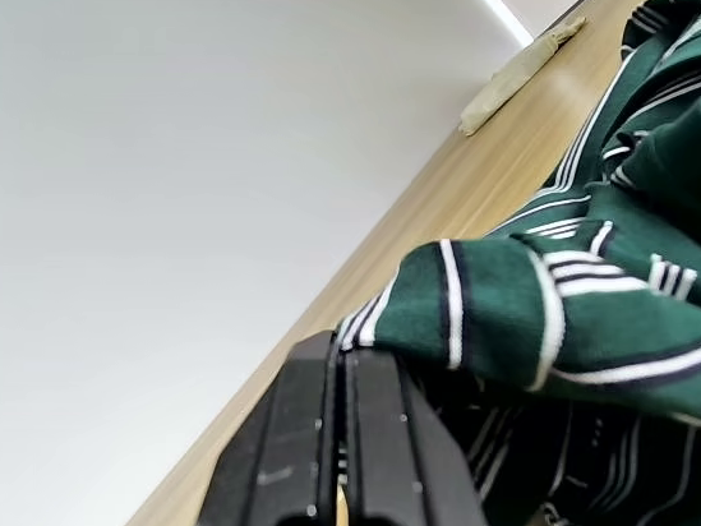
I want to know how far the surface at 83,158 is from the camera. Answer: 555 mm
How far from the camera would you say the surface at 318,193 is? Answer: 699 mm
Would the surface at 92,351 be farther from the viewpoint than the surface at 669,355? Write 1 for yes and 0 for no. Answer: 1
